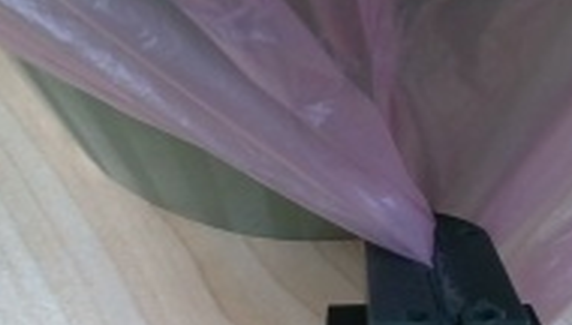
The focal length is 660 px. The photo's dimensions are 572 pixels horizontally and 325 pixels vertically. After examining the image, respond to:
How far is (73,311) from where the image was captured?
15.4 cm

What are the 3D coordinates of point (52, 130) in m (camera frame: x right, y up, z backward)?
(-0.060, 0.008, -0.182)

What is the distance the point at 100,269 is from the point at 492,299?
10.6 cm

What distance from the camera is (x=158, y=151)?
0.147m

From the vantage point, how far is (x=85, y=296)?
156 mm

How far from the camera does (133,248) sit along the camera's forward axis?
162mm

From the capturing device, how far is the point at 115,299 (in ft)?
0.509

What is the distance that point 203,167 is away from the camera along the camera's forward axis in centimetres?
14.4

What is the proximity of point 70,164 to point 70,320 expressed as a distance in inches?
1.69

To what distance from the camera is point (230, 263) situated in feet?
0.521

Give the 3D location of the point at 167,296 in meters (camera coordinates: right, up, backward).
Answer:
(-0.027, -0.031, -0.155)

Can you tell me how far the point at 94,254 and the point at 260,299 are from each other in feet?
0.136

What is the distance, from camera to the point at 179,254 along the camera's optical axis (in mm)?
161

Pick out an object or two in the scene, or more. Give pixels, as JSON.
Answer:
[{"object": "bag", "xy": [410, 215]}]
